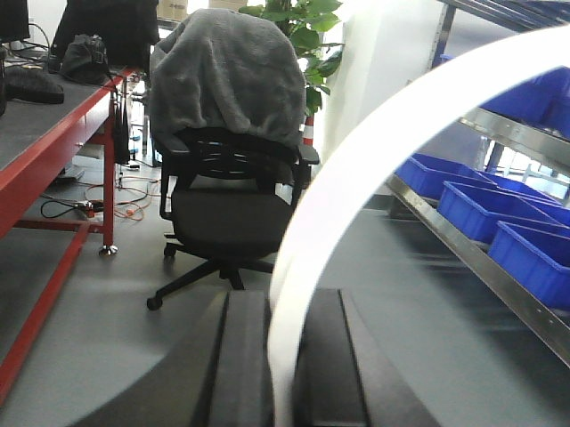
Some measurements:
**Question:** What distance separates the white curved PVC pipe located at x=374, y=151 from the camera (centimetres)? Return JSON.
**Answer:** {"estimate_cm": 8.2}

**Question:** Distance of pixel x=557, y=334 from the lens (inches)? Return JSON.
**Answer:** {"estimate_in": 56.1}

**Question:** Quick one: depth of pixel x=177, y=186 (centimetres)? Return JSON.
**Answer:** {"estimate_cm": 184.1}

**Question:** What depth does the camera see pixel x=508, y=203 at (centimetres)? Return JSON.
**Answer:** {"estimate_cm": 216.2}

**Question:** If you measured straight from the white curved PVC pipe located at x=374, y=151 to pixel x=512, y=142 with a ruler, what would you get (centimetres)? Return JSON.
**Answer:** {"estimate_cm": 184.6}

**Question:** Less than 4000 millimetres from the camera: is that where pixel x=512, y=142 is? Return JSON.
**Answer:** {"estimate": true}

